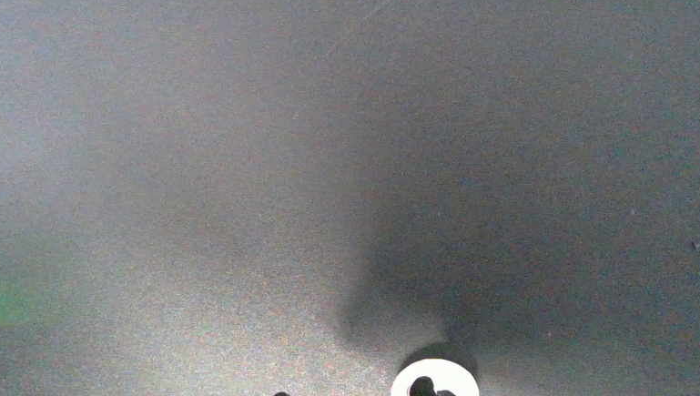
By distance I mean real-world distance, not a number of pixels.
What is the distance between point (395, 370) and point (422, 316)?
2.0 cm

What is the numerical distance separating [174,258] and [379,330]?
8.6 cm

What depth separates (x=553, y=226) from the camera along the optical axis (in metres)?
0.116

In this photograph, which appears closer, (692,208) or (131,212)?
(692,208)

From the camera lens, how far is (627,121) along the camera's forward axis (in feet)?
0.363

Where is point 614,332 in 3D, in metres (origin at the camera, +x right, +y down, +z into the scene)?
(0.075, 0.038, 0.110)

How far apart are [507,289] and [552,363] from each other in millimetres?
24

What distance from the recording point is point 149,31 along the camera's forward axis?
164mm

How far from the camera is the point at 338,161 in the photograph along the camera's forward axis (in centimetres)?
13.7

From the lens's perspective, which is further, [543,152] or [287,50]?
[287,50]

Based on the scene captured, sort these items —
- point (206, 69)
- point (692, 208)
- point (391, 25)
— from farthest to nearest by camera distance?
point (206, 69) → point (391, 25) → point (692, 208)

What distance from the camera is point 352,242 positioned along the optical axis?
0.134 metres

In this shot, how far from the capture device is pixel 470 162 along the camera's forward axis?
12.4 cm

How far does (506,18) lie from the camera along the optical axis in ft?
0.398

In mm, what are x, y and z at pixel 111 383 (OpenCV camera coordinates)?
(-99, 77, 164)

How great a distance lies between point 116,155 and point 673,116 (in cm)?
19.9

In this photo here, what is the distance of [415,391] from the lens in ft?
0.402

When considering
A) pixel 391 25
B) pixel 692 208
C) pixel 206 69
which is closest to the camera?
pixel 692 208

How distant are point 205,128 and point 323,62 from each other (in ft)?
0.176

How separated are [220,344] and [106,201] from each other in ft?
0.260

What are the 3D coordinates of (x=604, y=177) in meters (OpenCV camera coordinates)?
(0.073, -0.006, 0.112)

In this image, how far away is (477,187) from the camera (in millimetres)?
123

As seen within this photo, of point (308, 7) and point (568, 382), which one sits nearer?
point (568, 382)
